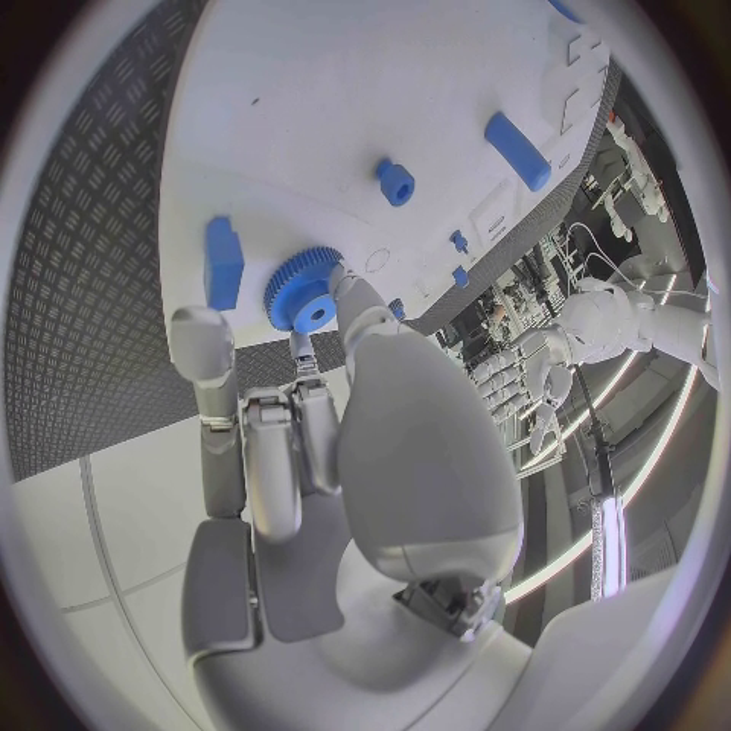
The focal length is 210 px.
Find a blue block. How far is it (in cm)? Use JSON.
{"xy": [226, 259], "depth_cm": 5.7}
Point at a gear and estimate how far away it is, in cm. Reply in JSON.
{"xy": [305, 291], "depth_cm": 11.7}
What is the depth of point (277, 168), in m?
0.06
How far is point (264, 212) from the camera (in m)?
0.08
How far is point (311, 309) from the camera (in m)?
0.13
